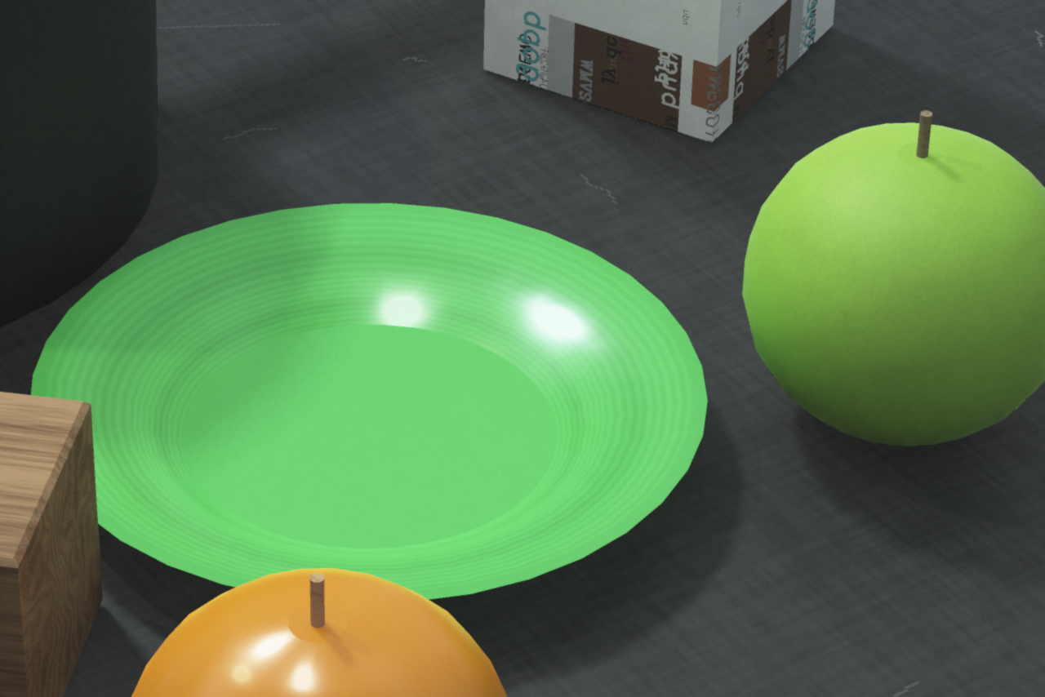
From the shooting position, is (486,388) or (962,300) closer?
(962,300)

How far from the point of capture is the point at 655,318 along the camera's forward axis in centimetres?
77.9

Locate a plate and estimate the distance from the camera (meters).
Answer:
(377, 397), 0.772 meters

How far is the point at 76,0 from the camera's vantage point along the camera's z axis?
76.9cm

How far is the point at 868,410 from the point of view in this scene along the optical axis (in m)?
0.741

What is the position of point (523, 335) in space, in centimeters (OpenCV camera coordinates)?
(0.0, -0.3, 78.6)

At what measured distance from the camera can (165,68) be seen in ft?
2.919

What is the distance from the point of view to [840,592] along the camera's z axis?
2.387 ft

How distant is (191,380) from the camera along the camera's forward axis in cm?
77.3

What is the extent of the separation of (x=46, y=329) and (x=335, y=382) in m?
0.070

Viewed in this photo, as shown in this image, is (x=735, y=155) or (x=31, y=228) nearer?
(x=31, y=228)

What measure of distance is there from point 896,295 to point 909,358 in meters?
0.014

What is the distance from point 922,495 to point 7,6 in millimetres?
220

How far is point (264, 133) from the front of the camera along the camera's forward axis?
866 mm

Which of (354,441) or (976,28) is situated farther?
(976,28)

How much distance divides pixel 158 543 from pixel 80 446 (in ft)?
0.116

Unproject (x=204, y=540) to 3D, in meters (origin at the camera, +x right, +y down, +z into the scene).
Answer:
(-0.064, 0.039, 0.717)

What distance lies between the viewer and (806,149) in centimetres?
86.6
